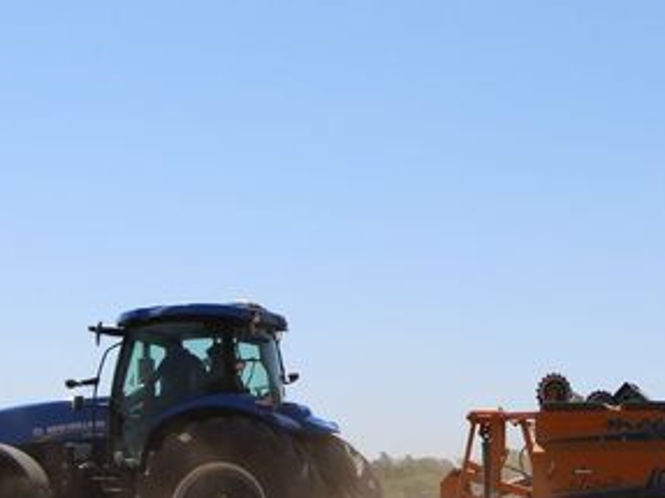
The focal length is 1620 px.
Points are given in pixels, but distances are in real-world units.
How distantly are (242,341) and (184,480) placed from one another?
1.52m

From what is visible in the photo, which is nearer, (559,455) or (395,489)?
(559,455)

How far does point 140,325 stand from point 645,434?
4.96 metres

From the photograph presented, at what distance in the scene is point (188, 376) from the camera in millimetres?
15205

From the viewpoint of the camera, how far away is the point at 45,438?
15856mm

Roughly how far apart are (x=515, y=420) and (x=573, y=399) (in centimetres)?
53

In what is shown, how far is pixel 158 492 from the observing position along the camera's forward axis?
1447cm

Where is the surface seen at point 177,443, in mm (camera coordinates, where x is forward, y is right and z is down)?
(14448, -1382, 1736)

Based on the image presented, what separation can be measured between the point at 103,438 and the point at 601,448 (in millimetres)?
4948

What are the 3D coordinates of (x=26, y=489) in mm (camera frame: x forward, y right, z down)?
(14986, -2815, 2222)

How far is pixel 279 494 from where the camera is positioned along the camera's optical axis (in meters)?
14.0

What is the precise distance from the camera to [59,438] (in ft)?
51.8

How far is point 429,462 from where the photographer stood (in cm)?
1701

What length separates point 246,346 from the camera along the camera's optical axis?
15.3 metres

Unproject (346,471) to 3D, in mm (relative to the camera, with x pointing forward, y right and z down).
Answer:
(15136, 130, 2087)

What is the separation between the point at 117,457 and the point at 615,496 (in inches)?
191

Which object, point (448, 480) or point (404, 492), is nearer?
point (448, 480)

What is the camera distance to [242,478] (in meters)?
14.4

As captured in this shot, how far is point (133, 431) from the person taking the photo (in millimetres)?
15282

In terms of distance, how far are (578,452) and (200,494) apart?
3446 mm

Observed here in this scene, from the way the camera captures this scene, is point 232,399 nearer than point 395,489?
Yes
